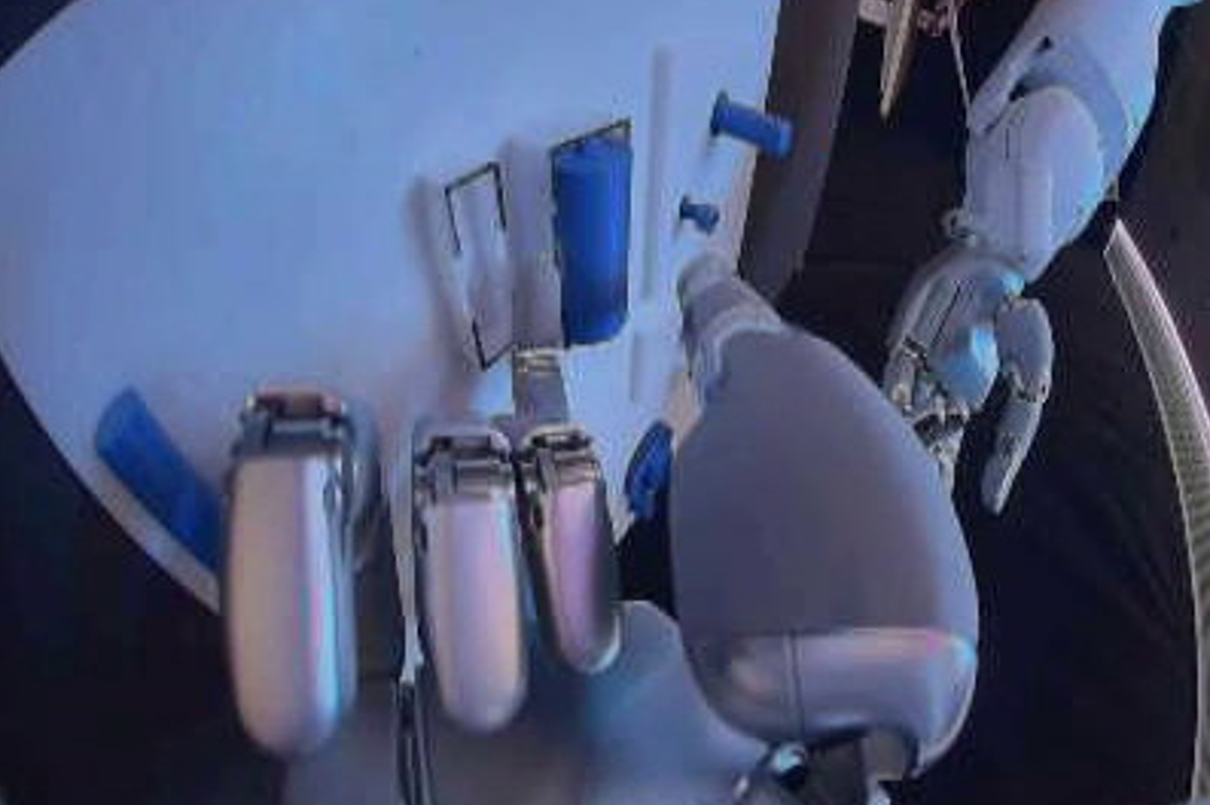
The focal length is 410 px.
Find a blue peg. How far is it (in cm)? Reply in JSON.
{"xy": [751, 126], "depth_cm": 20.1}
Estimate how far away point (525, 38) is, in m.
0.11
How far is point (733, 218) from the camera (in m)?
0.31
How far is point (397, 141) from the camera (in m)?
0.10
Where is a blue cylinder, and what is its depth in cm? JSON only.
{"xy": [595, 236], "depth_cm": 13.6}
